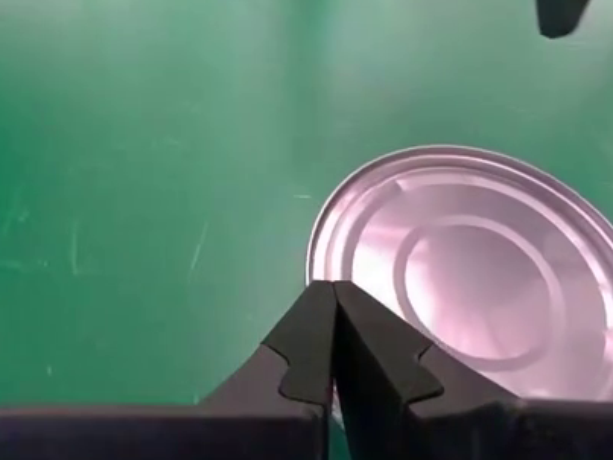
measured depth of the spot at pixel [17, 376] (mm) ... 103
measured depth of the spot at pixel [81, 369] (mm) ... 104
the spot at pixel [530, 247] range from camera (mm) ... 123
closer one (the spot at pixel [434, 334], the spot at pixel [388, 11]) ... spot at pixel [434, 334]
